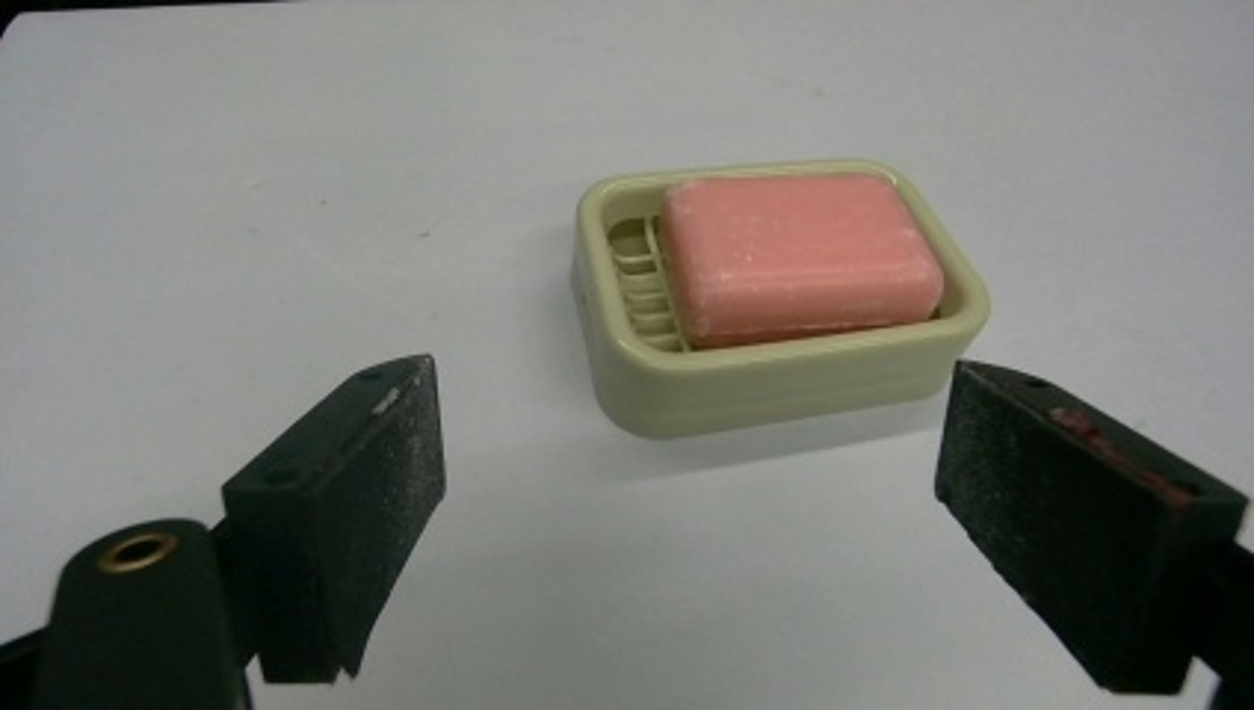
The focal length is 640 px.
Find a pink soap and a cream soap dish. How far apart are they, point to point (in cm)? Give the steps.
Pink soap: pixel (800, 255), depth ≈ 18.5 cm
Cream soap dish: pixel (770, 377), depth ≈ 18.3 cm
Offset across the image ≈ 3.6 cm
Depth offset = 18.5 − 18.3 = 0.2 cm
Total distance = √(offset across the image² + depth offset²) = √(3.6² + 0.2²) = 3.6 cm
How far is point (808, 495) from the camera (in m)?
0.189
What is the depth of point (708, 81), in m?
0.319
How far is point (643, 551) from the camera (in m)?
0.175
